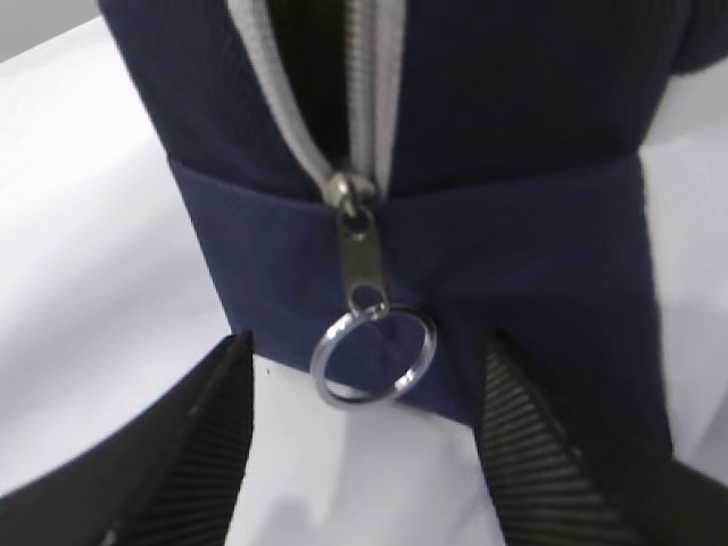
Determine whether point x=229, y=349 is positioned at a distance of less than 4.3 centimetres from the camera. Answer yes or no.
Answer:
No
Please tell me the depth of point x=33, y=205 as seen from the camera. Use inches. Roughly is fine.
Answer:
The depth is 13 inches.
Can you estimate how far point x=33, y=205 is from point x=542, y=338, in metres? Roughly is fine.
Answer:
Estimated: 0.32 metres.
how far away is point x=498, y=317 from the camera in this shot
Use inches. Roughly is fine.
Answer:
The depth is 5 inches.
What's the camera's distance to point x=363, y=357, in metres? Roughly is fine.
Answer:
Maybe 0.15 metres.
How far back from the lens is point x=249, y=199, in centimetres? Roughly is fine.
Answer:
Point x=249, y=199 sits about 12 centimetres away.
